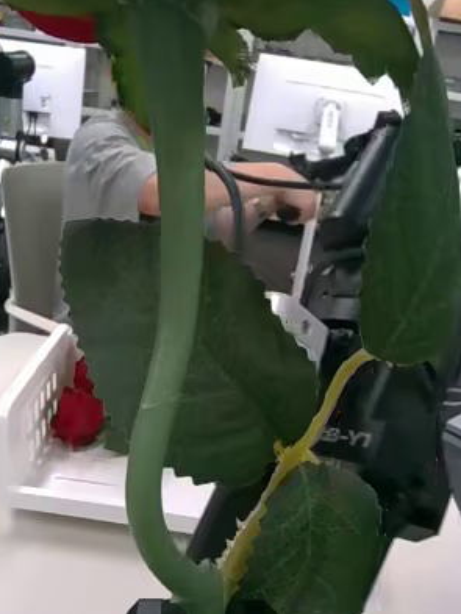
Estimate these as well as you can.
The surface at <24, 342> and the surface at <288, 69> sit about 195 centimeters from each other.
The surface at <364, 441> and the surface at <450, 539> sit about 54 centimeters from each other.
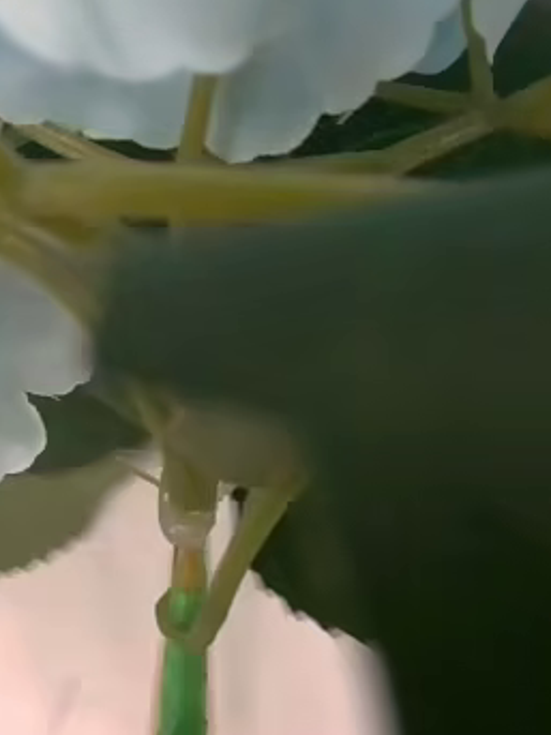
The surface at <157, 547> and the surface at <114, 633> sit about 3 centimeters from each other.
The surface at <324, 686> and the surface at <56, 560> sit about 10 centimeters from each other.
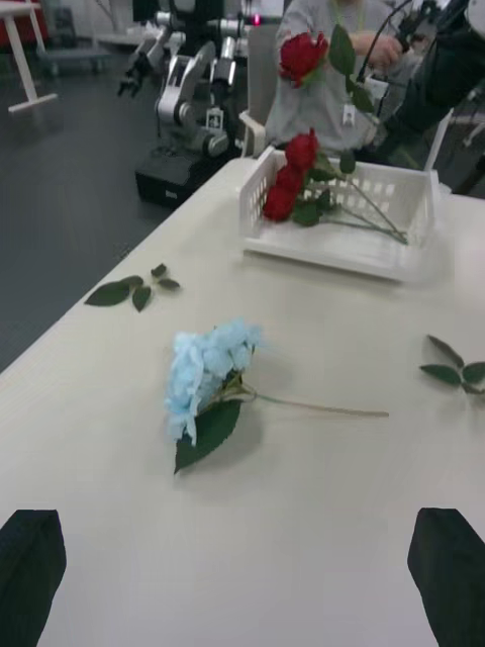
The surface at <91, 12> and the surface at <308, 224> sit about 637 centimeters from each other.
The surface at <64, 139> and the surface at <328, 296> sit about 342 centimeters from each other.
